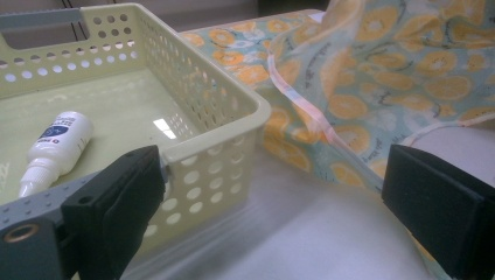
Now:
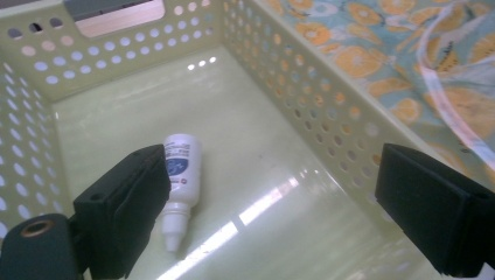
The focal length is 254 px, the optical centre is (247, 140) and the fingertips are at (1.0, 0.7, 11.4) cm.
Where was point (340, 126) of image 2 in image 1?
[215, 107]
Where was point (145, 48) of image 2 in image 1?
[72, 64]
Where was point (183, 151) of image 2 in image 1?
[66, 121]
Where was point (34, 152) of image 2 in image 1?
out of view
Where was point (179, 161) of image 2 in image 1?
[58, 128]
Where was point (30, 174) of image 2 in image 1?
out of view
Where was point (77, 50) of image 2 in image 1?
[3, 60]
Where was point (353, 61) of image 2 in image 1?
[251, 75]
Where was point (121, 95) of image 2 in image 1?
[45, 100]
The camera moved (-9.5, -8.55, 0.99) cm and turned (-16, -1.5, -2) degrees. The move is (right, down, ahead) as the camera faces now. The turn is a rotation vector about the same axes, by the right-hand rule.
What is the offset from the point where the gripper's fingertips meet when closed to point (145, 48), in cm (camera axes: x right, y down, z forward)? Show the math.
Match in image 1: (72, 64)
Lens distortion: small
Without the rotation = (72, 64) rotated by (16, 1.5, 2) degrees = (63, -28)
Shift in x = 63 - 145 = -82 px
Pixels from centre = 63 - 247 = -184 px
Depth = (focal length · move right - pixels from centre · move ahead) / shift = (254 · (-9.5) - (-184) · 0.99) / (-82) = (-2413 - (-182.16)) / (-82) = -2230.84 / (-82) = 27.2 cm
Right of the camera = (x - centre x) · depth / focal length = (145 - 247) · 27.2 / 254 = -10.9 cm
Down from the camera = (y - centre y) · depth / focal length = (48 - 140) · 27.2 / 254 = -9.9 cm
Offset = (right, down, depth) - fingertips = (-10.9, -9.9, 27.2) - (1.0, 0.7, 11.4) = (-11.9, -10.6, 15.8) cm
Would the fingertips close on that exact spot? no
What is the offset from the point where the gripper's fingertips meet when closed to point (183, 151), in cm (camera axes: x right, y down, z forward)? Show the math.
Match in image 1: (66, 121)
Lens distortion: small
Without the rotation = (66, 121) rotated by (16, 1.5, 2) degrees = (66, 41)
Shift in x = 66 - 183 = -117 px
Pixels from centre = 66 - 247 = -181 px
Depth = (focal length · move right - pixels from centre · move ahead) / shift = (254 · (-9.5) - (-181) · 0.99) / (-117) = (-2413 - (-179.19)) / (-117) = -2233.81 / (-117) = 19.1 cm
Right of the camera = (x - centre x) · depth / focal length = (183 - 247) · 19.1 / 254 = -4.8 cm
Down from the camera = (y - centre y) · depth / focal length = (151 - 140) · 19.1 / 254 = 0.8 cm
Offset = (right, down, depth) - fingertips = (-4.8, 0.8, 19.1) - (1.0, 0.7, 11.4) = (-5.8, 0.1, 7.7) cm
Would the fingertips close on that exact spot? no
